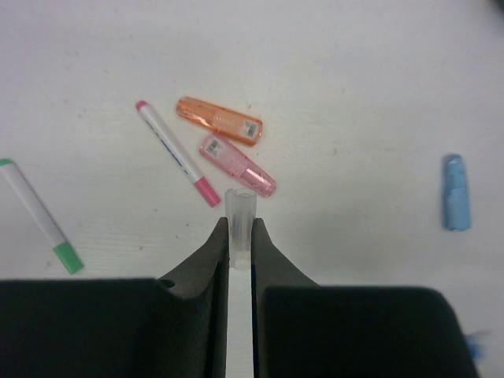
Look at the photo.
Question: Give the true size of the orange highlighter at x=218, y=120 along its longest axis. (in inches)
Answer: 3 in.

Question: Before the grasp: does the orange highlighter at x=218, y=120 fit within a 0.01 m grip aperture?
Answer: No.

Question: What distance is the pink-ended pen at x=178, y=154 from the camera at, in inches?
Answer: 12 in.

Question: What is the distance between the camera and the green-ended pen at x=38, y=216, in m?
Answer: 0.28 m.

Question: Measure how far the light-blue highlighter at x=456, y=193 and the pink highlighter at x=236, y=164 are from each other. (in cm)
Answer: 24 cm.

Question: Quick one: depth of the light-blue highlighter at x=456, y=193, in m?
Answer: 0.33 m.

